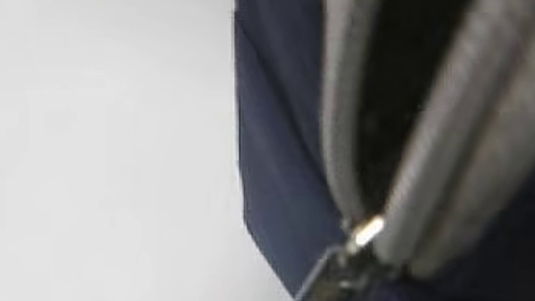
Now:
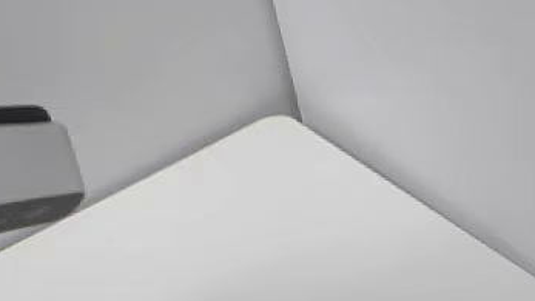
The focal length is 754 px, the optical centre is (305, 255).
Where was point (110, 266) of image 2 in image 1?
out of view
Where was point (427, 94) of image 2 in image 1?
out of view
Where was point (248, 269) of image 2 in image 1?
out of view
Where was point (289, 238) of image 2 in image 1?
out of view
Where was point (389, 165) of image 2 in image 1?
out of view
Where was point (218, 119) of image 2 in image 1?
out of view
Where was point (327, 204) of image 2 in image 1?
out of view
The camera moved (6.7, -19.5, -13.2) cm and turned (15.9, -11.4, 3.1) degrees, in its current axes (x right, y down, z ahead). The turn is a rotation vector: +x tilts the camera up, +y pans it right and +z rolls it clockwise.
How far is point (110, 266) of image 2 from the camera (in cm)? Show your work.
In image 1: out of view, so can't triangulate
Estimated depth ≈ 68.2 cm
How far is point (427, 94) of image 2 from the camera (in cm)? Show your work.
In image 1: out of view, so can't triangulate
Estimated depth ≈ 57.0 cm
